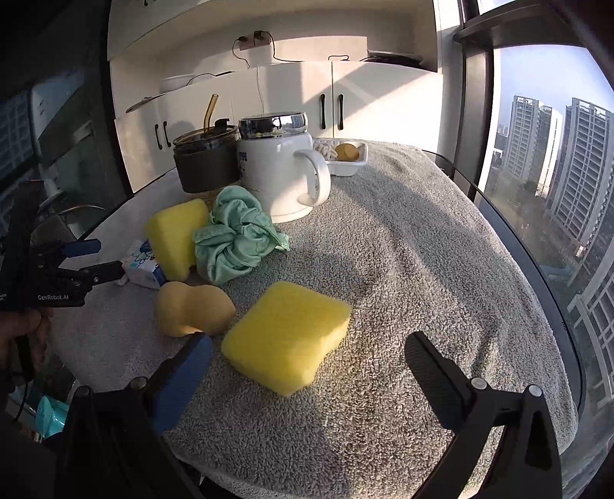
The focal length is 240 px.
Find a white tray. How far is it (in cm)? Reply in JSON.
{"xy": [342, 169], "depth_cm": 35.9}
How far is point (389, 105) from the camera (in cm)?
62.6
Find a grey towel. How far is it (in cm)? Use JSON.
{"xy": [397, 243], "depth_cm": 22.5}
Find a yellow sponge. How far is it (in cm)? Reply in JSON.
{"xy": [284, 336], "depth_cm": 12.4}
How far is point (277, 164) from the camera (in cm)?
22.1
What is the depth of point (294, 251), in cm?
22.6
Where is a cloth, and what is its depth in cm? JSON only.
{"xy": [240, 234], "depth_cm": 17.3}
